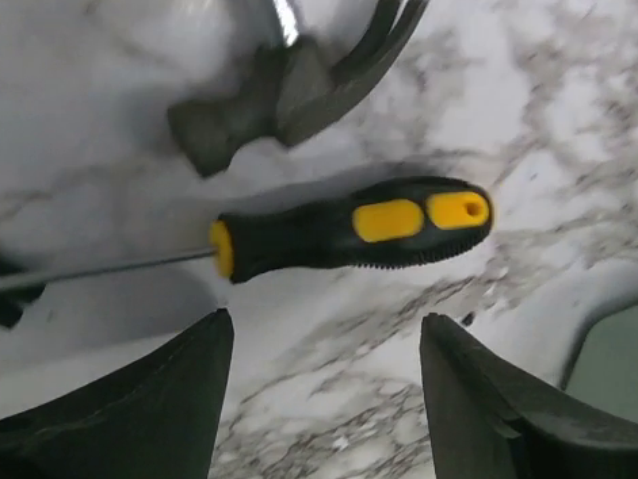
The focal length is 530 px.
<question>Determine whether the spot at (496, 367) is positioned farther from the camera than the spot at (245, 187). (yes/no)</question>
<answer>No.</answer>
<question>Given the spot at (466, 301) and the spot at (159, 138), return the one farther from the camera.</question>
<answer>The spot at (466, 301).</answer>
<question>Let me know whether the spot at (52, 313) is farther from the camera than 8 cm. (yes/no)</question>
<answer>Yes.</answer>
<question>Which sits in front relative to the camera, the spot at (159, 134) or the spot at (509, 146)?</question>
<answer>The spot at (159, 134).</answer>
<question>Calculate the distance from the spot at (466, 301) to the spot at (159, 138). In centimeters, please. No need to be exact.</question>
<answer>13 cm.</answer>
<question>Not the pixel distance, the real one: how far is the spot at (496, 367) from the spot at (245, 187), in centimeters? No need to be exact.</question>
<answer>8 cm.</answer>
